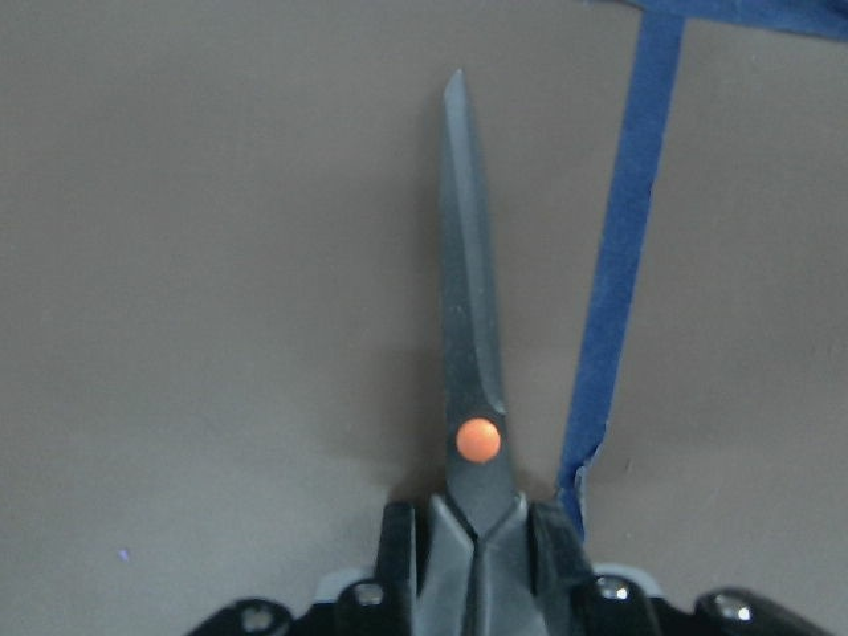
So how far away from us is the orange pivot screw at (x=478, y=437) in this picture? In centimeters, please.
Around 14 cm.
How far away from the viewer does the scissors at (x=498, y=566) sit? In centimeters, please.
It's about 14 cm away.
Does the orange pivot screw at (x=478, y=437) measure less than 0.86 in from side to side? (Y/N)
Y
